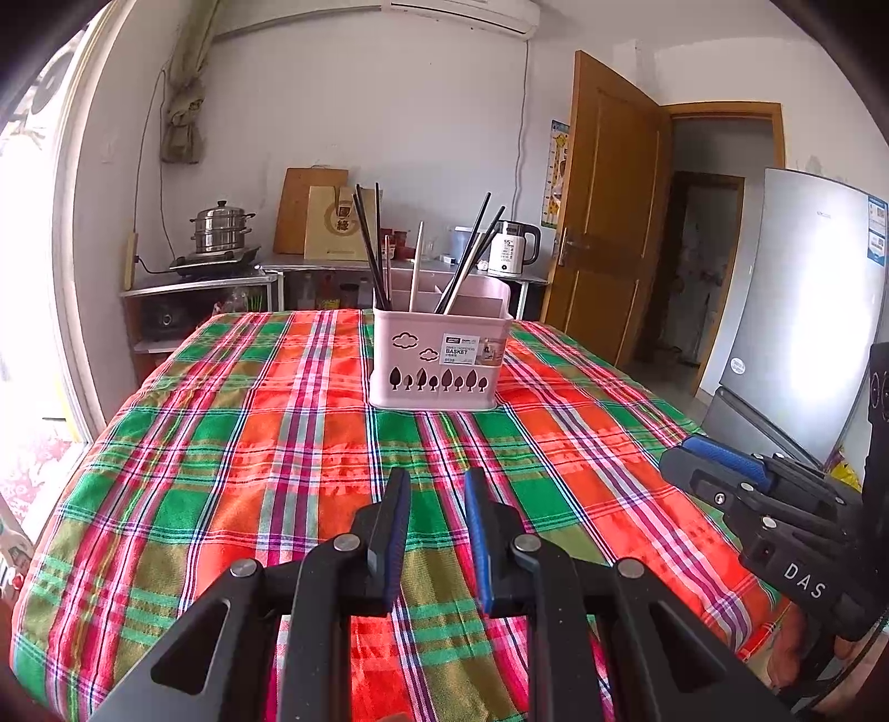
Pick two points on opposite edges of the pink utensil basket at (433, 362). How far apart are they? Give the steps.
Physical span ≈ 13.9 cm
Edges: (373, 338), (504, 345)
Apparent span = √((504 - 373)² + (345 - 338)²) = 131 px
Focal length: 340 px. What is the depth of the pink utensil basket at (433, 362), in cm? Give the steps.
Depth = focal length × physical span / apparent span = 340 × 13.9 / 131 = 36.1 cm
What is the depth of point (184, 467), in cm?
23.6
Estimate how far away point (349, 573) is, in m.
0.071
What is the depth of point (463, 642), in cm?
15.5
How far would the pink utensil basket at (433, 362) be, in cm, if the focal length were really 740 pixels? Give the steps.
Depth = focal length × physical span / apparent span = 740 × 13.9 / 131 = 78.5 cm
